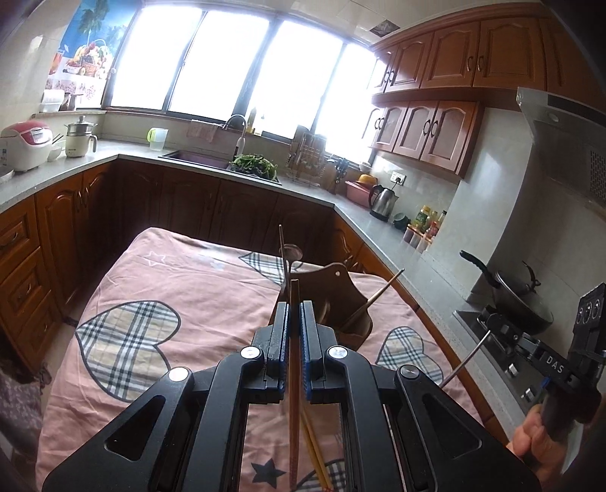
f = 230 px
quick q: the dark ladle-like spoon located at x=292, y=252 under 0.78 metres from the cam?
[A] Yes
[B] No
[A] Yes

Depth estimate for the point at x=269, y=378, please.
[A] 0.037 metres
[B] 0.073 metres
[B] 0.073 metres

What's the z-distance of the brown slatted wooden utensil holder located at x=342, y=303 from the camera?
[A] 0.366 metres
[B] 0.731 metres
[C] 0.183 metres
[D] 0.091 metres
[A] 0.366 metres

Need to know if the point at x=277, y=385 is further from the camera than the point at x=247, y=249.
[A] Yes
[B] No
[B] No

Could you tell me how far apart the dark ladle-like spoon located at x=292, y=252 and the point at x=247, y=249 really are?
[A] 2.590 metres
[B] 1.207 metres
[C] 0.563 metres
[B] 1.207 metres

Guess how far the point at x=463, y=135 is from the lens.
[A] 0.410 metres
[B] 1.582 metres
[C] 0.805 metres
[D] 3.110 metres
[C] 0.805 metres

